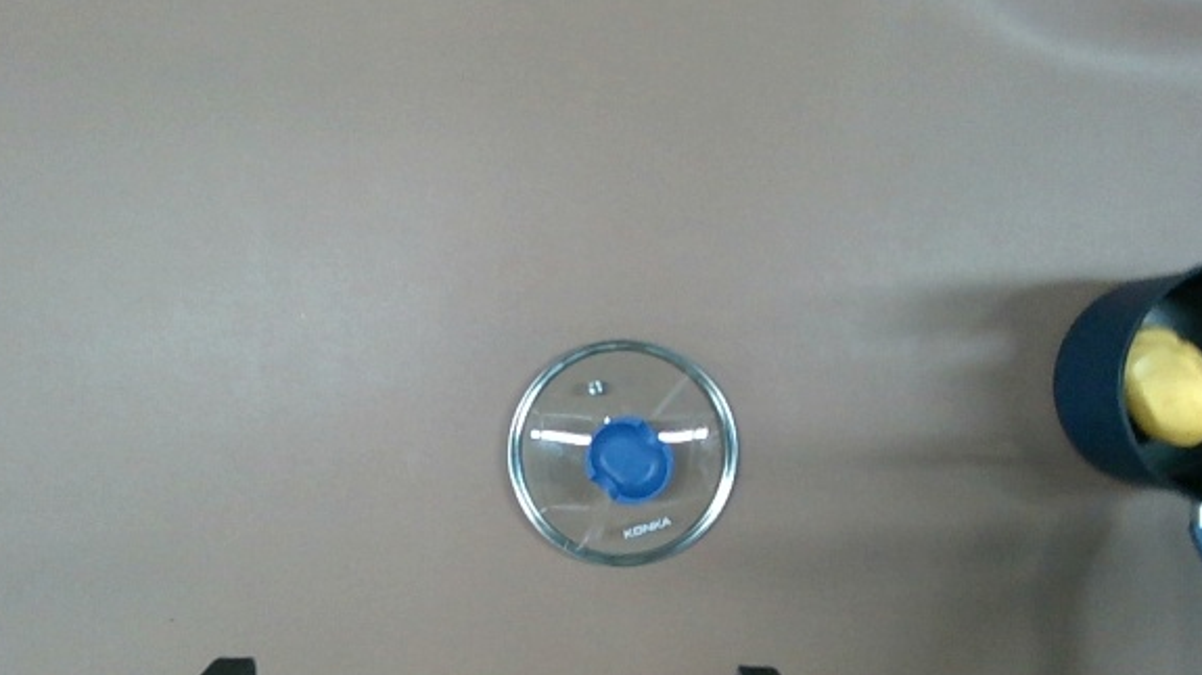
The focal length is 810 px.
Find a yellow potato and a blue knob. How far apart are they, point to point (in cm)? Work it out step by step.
Yellow potato: at (1165, 385), depth ≈ 57.4 cm
Blue knob: at (632, 464), depth ≈ 56.9 cm
Offset across the image ≈ 38.7 cm
Depth offset = 57.4 - 56.9 = 0.5 cm
Total distance = √(offset across the image² + depth offset²) = √(38.7² + 0.5²) = 38.7 cm
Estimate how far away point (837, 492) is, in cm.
62.4
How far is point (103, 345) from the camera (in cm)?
62.7
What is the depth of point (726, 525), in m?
0.626
